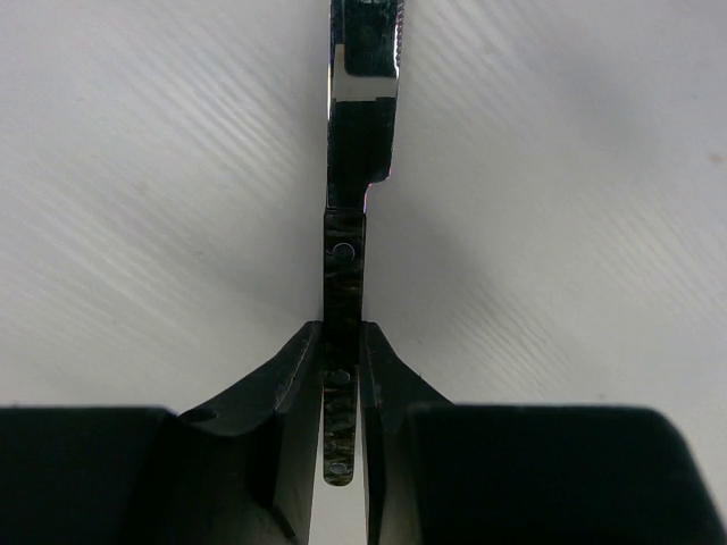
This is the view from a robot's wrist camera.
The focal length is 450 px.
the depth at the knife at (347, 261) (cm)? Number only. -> 12.6
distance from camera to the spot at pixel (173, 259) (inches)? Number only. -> 5.6
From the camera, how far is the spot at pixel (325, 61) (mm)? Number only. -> 114
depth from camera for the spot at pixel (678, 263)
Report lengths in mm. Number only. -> 142
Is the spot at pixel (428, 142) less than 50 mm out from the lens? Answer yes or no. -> no
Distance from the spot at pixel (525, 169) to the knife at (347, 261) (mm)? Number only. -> 58
